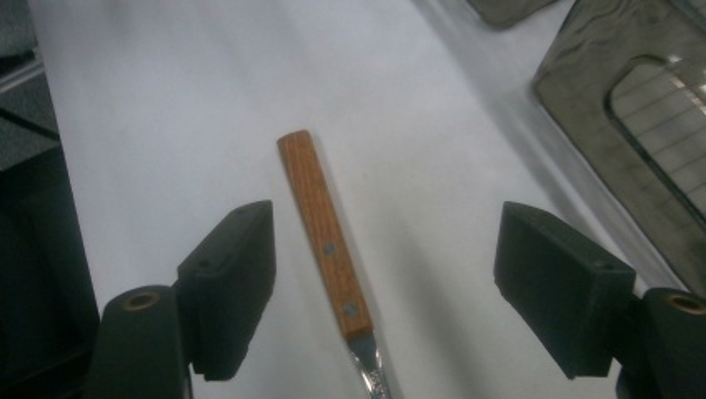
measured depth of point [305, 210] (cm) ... 16.4
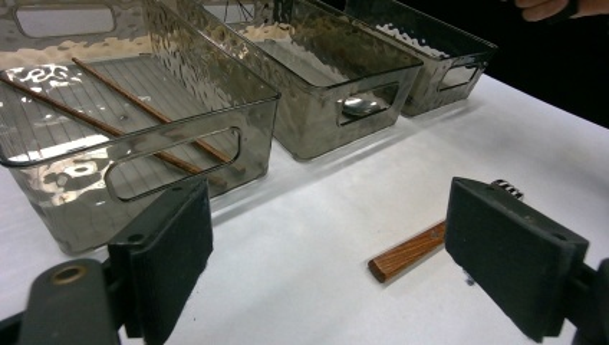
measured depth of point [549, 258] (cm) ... 6.4
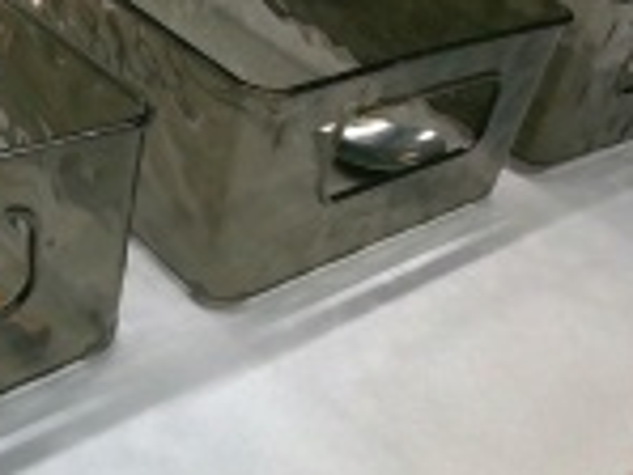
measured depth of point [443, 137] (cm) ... 36.3
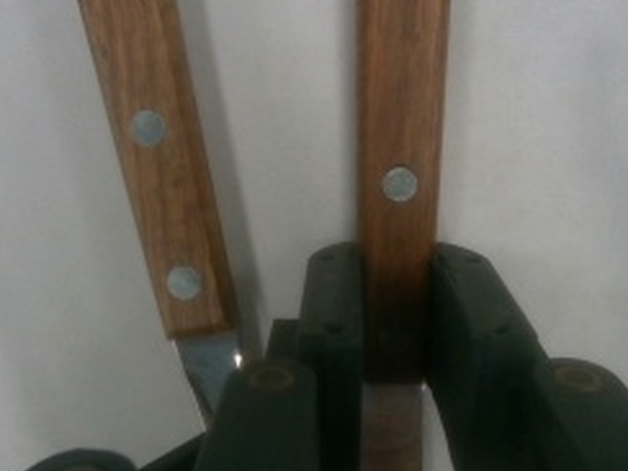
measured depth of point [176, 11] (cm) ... 9.5
